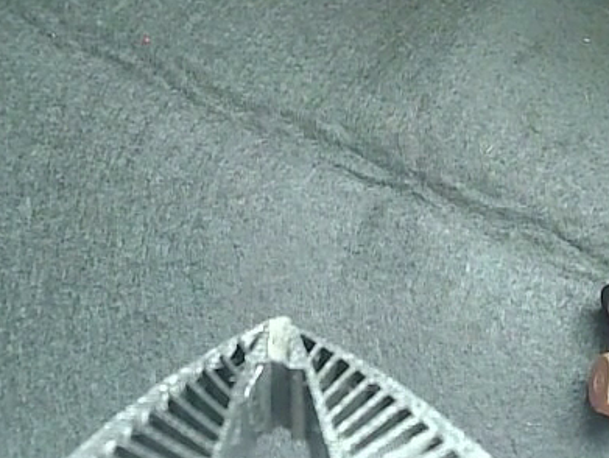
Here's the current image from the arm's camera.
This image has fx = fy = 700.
Query: depth from camera for the surface at <594, 195>
Tell me briefly.
Result: About 20.6 cm.
Query: depth from camera for the surface at <120, 267>
Tell me briefly.
Result: Depth: 20.2 cm.
Query: Depth to the surface at <341, 254>, please. Answer in a sentence.
Result: It's 20.0 cm away.
Query: Are the camera and the surface at <533, 181> separated by more than 40 cm?
Result: Nope
